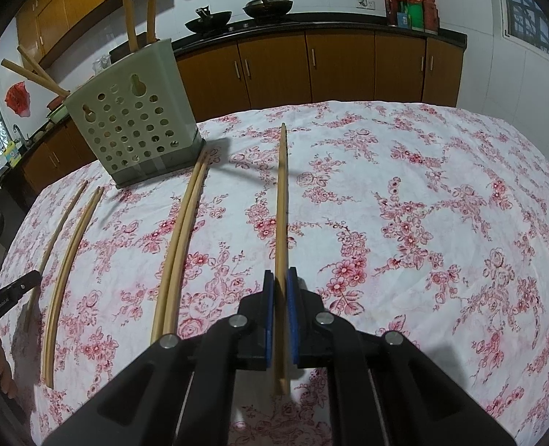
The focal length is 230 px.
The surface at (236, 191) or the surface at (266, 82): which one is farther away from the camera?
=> Between the surface at (236, 191) and the surface at (266, 82), the object deeper in the scene is the surface at (266, 82).
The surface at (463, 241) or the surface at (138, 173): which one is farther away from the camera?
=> Between the surface at (463, 241) and the surface at (138, 173), the object deeper in the scene is the surface at (138, 173).
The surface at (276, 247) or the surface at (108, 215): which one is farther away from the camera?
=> Between the surface at (276, 247) and the surface at (108, 215), the object deeper in the scene is the surface at (108, 215).
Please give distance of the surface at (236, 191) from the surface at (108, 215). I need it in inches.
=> Measured point to point, the surface at (236, 191) and the surface at (108, 215) are 6.4 in apart.
